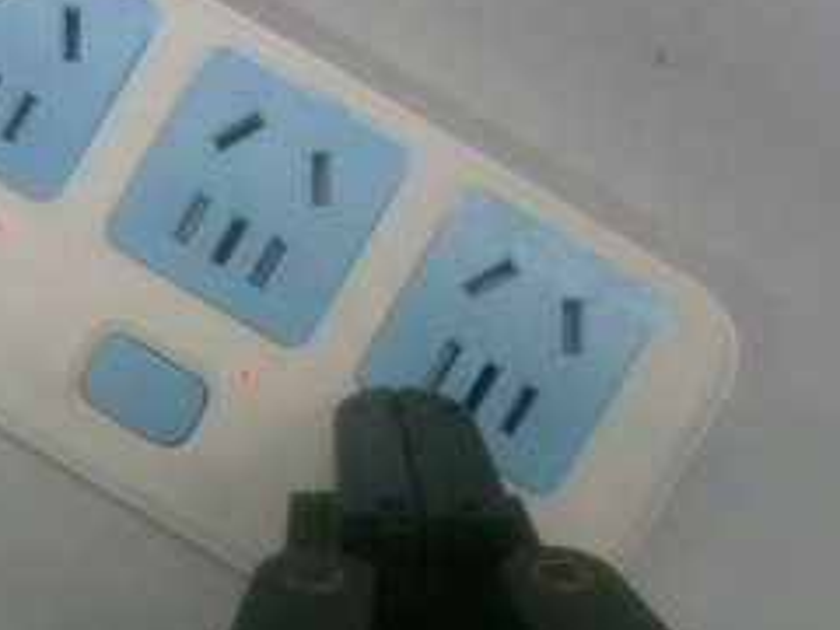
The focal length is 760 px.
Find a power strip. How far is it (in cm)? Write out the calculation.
Location: (43, 173)
Endpoints: (41, 451), (282, 40)
Size in the image = sqrt((282 - 41)^2 + (451 - 40)^2) = 476 px
Physical size: about 7.0 cm
Distance = focal length * physical size / size in the image = 760 * 7.0 / 476 = 11.2 cm
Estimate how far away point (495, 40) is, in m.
0.138
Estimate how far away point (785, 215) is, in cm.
13.9
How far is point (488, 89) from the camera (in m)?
0.138
